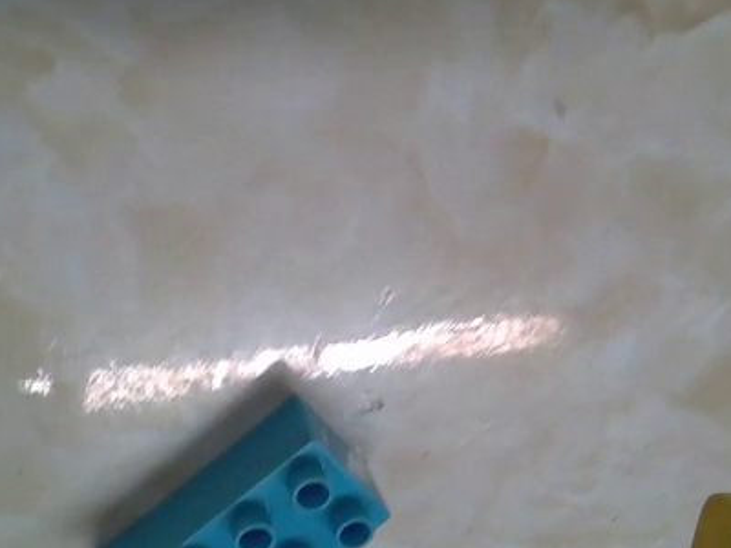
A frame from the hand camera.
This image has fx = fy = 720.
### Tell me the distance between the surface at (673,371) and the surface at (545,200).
7.1 cm.

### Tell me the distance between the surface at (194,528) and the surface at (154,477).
1.9 cm.

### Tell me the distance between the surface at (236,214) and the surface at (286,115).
2.3 cm.

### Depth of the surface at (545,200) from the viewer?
17.3 cm.

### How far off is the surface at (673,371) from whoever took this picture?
20.6 cm.

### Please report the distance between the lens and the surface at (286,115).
14.7 cm.

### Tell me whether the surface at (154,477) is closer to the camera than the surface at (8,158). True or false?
False.

